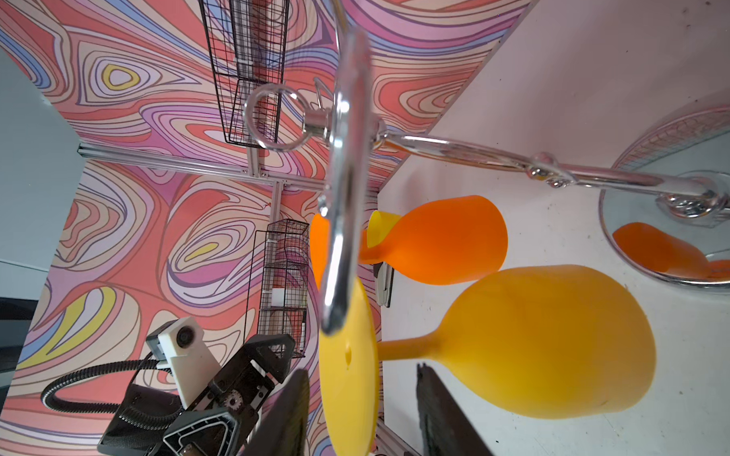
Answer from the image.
Prompt: Distance of point <116, 205> from the lens?
1) 163.9 cm
2) 79.6 cm
Response: 2

Prompt: What's the depth to point <640, 13>?
1) 45.7 cm
2) 13.1 cm
3) 19.9 cm
4) 30.2 cm
Response: 4

Prompt: Please tell me the depth of point <246, 172> as seen from the camera.
1) 20.6 cm
2) 92.8 cm
3) 9.7 cm
4) 43.7 cm
Response: 2

Prompt: What's the depth of point <533, 368> in this frame?
1) 19.6 cm
2) 12.9 cm
3) 45.0 cm
4) 29.7 cm
Response: 2

